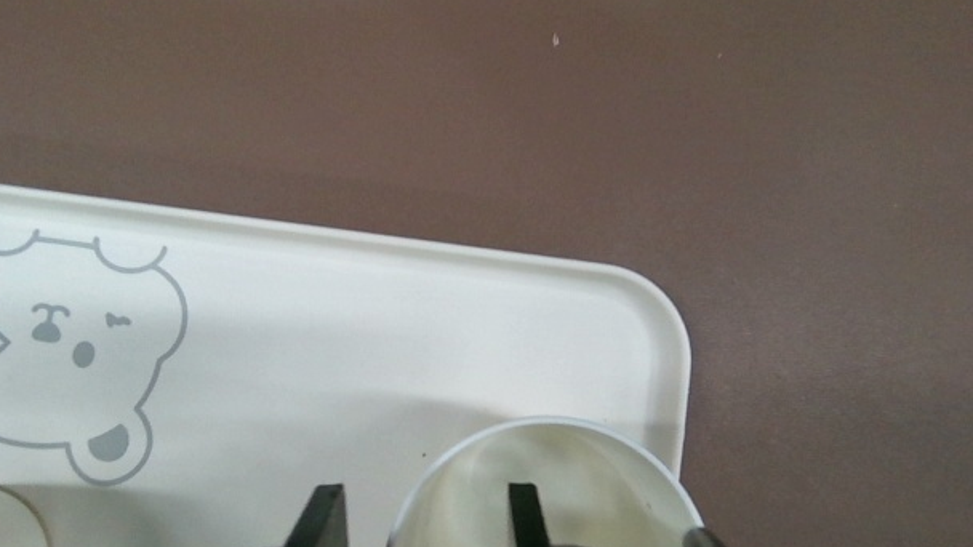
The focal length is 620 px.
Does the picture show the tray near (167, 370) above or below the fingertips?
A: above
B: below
A
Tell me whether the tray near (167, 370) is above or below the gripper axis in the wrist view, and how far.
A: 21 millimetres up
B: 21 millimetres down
A
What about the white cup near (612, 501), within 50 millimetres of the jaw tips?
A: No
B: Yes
A
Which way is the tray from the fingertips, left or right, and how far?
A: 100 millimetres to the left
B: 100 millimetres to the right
A
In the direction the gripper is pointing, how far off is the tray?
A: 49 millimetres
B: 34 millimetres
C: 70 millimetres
C
